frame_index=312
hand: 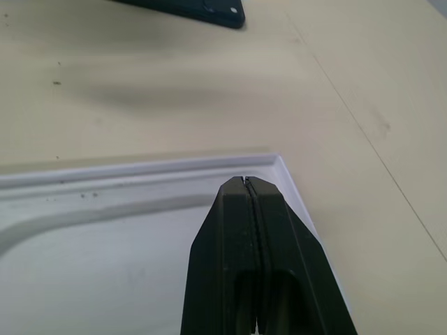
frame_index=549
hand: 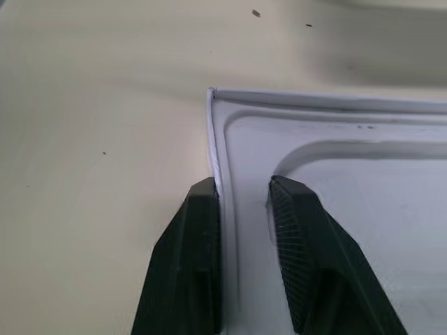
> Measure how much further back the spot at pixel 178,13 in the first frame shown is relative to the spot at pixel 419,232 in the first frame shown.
The gap is 5.9 centimetres.
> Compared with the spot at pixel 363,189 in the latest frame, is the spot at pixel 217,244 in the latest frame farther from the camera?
no
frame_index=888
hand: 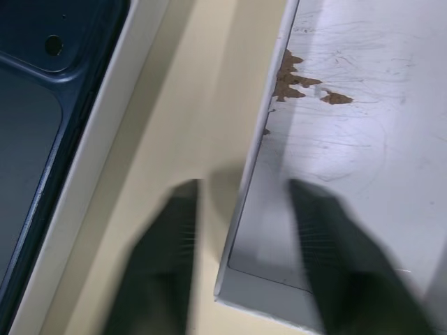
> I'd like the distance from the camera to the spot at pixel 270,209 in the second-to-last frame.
9.4 centimetres from the camera.
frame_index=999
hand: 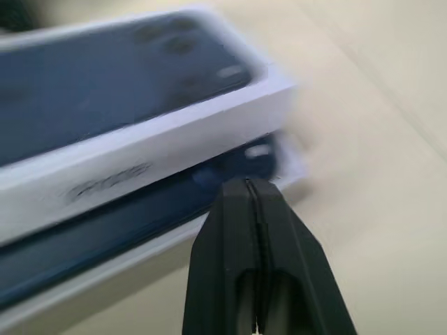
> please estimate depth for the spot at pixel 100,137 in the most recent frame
10.2 centimetres, roughly.
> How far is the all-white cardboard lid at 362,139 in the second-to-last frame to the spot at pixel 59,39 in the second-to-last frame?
My estimate is 12.3 centimetres.
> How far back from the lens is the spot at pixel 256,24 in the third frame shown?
I'd estimate 12.2 centimetres.
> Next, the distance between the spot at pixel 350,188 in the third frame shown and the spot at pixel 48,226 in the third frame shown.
Straight line: 11.8 centimetres.
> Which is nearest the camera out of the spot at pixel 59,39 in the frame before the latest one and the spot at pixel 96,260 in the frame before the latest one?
It's the spot at pixel 59,39 in the frame before the latest one.
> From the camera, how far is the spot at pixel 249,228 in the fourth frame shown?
The depth is 6.6 centimetres.
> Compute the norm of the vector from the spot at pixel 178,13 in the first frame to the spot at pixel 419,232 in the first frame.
They're about 27.9 centimetres apart.
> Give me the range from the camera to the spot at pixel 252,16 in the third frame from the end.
17.0 centimetres, roughly.
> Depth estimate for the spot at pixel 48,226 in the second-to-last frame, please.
Close to 10.1 centimetres.
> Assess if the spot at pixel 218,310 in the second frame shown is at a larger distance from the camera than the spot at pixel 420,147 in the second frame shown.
no
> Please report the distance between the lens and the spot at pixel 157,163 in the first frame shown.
I'd say 15.9 centimetres.
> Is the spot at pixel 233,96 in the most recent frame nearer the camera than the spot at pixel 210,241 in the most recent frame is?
no
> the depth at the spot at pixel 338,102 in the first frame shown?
That's 26.2 centimetres.
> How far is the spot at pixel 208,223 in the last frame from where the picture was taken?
It's 7.1 centimetres away.
